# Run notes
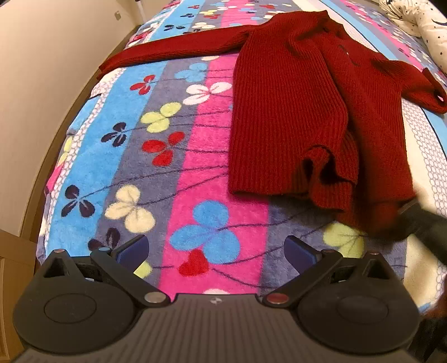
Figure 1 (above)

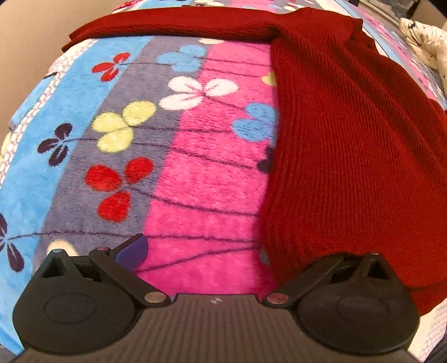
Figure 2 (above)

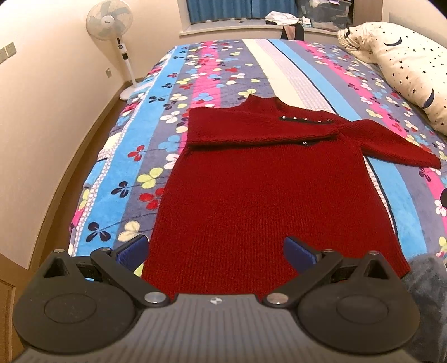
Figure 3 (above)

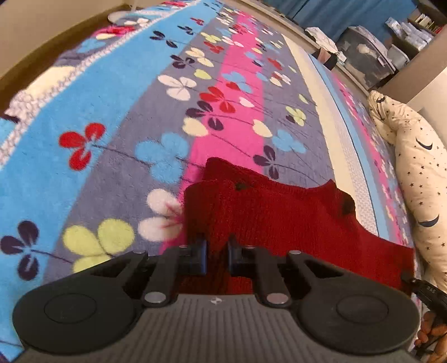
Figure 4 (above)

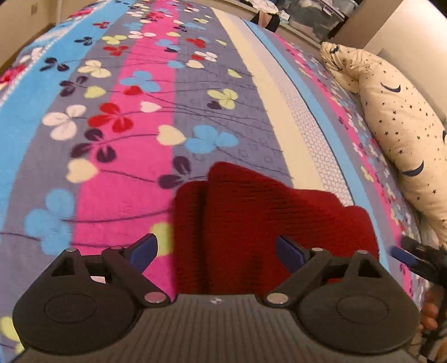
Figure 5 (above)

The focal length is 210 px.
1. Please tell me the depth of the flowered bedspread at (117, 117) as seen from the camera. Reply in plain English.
Looking through the camera, the flowered bedspread at (117, 117) is about 0.264 m away.
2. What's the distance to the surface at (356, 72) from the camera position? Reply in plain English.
Seen from the camera, the surface at (356, 72) lies at a depth of 0.917 m.
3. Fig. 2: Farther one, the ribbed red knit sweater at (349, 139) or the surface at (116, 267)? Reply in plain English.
Of the pair the ribbed red knit sweater at (349, 139) and the surface at (116, 267), the one farther out is the ribbed red knit sweater at (349, 139).
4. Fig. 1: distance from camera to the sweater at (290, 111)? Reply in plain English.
Along the camera's viewing axis, the sweater at (290, 111) is 0.271 m out.
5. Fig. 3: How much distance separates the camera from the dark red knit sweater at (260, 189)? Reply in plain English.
The dark red knit sweater at (260, 189) appears at a camera distance of 0.422 m.
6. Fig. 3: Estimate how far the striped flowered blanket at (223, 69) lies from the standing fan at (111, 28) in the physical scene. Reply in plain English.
The direct distance between the standing fan at (111, 28) and the striped flowered blanket at (223, 69) works out to 1.302 m.
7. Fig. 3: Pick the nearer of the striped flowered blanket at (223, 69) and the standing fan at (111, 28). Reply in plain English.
The nearer to the camera, of the striped flowered blanket at (223, 69) and the standing fan at (111, 28), is the striped flowered blanket.
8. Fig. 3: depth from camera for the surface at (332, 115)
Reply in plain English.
The depth of the surface at (332, 115) is 0.543 m.
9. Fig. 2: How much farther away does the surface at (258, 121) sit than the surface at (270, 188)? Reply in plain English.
Taking the surface at (270, 188) as the reference, the surface at (258, 121) is farther away by 0.035 m.
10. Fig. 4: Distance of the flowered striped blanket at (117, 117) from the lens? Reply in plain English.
The distance between the lens and the flowered striped blanket at (117, 117) is 0.226 m.
